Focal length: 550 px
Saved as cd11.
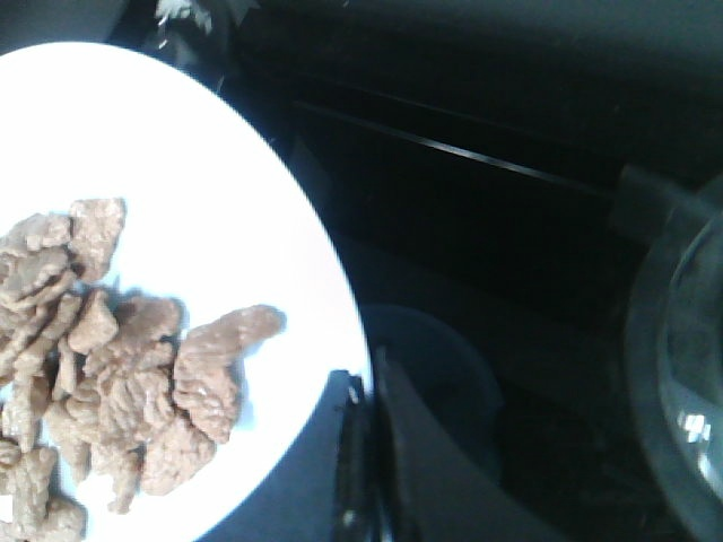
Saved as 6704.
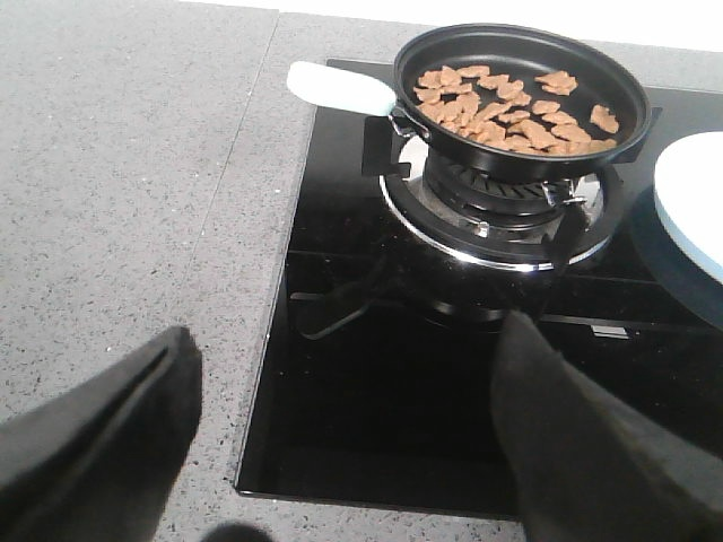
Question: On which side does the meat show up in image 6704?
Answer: Right.

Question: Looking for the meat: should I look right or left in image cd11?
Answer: Left.

